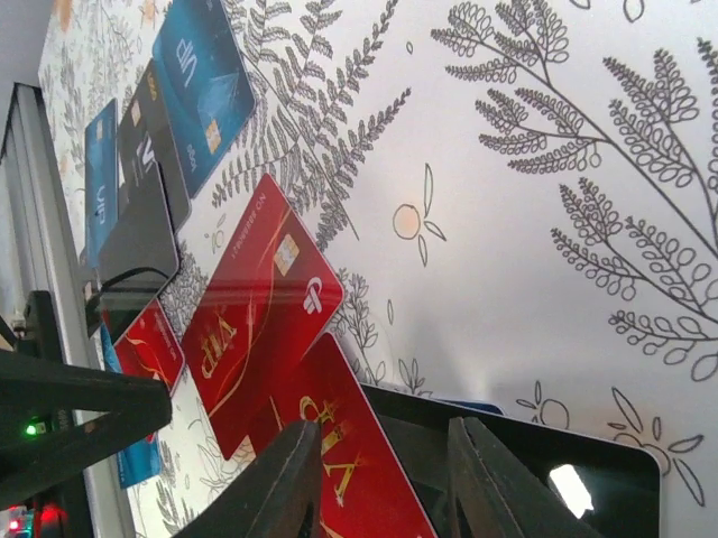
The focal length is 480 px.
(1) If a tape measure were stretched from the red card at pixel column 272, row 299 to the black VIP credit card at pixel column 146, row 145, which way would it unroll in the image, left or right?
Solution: left
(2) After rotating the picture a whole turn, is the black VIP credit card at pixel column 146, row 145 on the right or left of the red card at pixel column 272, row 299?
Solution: left
